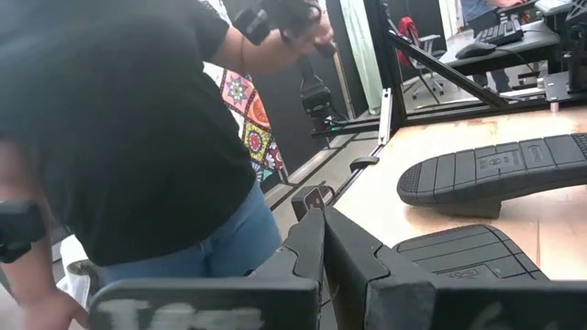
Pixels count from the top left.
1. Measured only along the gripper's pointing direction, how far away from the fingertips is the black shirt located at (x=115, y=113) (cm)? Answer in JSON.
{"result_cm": 29.8}
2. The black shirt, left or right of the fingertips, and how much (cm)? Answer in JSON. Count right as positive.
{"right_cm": -25.0}
